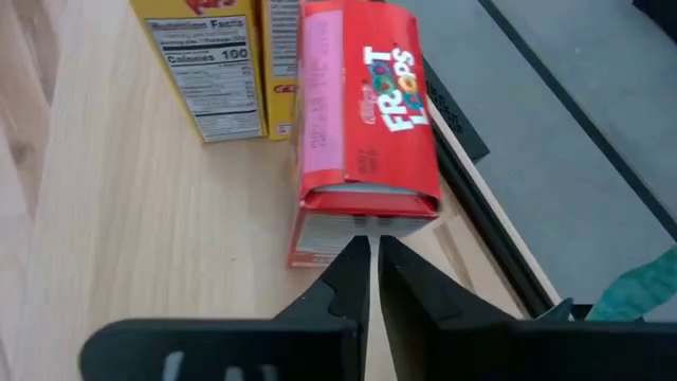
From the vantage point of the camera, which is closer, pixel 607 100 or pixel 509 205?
pixel 509 205

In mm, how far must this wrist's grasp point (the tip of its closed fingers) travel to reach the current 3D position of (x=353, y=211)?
22

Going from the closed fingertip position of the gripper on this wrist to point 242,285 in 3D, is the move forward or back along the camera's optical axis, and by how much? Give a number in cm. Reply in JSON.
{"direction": "forward", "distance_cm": 8.1}

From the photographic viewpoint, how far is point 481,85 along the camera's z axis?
1.602 m

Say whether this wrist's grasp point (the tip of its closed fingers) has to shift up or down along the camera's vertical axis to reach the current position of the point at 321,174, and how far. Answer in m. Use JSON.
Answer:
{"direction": "up", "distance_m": 0.023}

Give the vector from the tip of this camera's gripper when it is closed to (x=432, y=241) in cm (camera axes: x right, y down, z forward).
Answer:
(8.7, 3.4, 26.2)

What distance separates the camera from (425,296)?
0.066 m

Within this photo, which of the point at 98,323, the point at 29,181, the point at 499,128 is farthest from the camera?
the point at 499,128

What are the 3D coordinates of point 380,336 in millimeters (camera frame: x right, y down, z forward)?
(21, 81, 193)

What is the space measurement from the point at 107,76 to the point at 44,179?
0.075 meters

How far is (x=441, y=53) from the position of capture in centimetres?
162.7

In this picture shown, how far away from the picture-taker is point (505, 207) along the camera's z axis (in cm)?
139.2

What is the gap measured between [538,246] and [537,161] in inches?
15.26

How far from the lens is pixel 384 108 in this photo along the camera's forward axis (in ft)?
0.313

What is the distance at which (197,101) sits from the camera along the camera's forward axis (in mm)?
172

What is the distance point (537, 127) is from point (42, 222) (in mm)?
1773

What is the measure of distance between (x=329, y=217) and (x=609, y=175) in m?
1.884

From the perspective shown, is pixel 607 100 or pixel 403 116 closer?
pixel 403 116

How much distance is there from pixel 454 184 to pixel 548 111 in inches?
60.30

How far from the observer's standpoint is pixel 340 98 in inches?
3.70

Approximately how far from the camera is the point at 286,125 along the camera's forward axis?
20.7 centimetres

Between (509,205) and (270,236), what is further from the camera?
(509,205)

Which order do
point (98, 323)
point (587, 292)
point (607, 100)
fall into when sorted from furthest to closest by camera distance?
point (607, 100) → point (587, 292) → point (98, 323)

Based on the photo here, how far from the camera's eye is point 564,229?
4.607ft

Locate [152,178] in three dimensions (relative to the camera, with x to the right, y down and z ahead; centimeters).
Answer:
(-11.2, -0.9, 20.2)

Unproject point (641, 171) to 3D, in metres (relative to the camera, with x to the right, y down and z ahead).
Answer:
(1.388, -0.097, 1.572)

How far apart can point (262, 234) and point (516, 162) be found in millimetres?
1520
